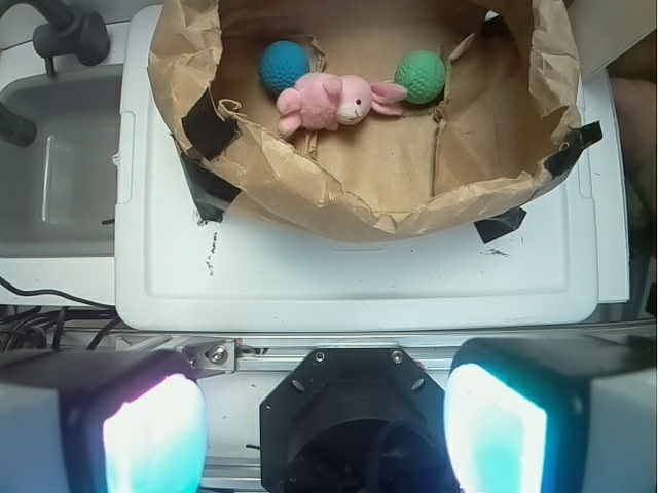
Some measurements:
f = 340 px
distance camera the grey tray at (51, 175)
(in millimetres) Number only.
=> 339
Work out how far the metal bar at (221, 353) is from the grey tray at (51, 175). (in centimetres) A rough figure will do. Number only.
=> 27
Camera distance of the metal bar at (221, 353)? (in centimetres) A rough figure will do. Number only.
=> 27
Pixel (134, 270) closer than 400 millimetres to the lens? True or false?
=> true
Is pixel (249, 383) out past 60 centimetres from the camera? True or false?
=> false
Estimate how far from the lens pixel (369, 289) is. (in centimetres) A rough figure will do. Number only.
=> 27
